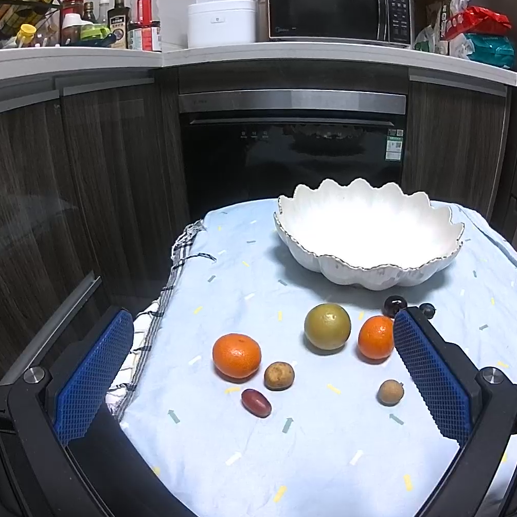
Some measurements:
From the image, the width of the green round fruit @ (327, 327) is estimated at 4.6 cm.
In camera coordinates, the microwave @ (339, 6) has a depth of 74.8 cm.
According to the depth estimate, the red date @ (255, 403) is 22.8 cm from the camera.
